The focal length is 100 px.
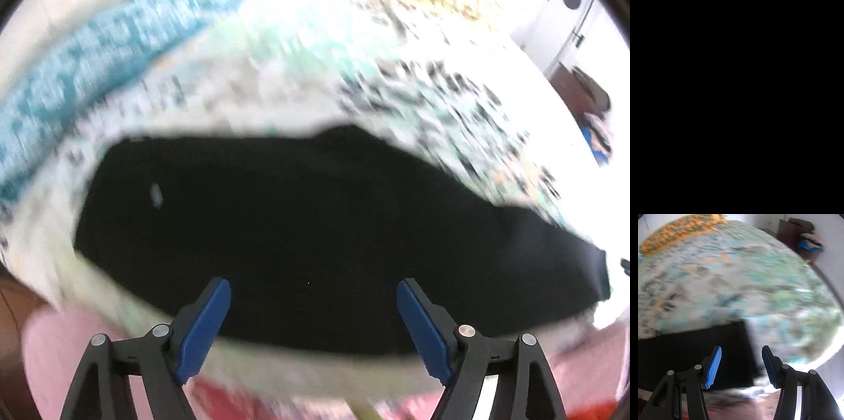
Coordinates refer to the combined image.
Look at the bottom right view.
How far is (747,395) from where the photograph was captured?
151 millimetres

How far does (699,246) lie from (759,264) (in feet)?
1.294

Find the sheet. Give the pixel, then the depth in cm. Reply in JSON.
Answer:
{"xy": [755, 285], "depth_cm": 26.9}

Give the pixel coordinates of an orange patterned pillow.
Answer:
[676, 234]

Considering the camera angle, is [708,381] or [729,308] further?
[729,308]

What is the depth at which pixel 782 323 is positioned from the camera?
0.703 ft

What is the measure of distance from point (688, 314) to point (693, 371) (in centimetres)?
19.8

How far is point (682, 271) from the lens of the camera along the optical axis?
0.326 m

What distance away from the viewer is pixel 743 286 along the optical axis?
268 mm

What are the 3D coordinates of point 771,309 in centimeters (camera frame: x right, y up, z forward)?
(7.3, 1.9, 23.1)

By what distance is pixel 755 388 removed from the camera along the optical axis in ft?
0.513

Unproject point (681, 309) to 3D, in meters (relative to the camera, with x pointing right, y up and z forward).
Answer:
(-0.168, 0.024, 0.240)

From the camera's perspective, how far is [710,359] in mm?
87

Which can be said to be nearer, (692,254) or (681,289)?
(681,289)

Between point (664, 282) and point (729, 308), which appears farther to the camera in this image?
point (664, 282)

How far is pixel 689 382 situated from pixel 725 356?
128mm

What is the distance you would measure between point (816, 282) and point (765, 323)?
11.97 inches

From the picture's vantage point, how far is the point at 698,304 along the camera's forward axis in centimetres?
24.4

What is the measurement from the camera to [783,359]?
0.177 meters
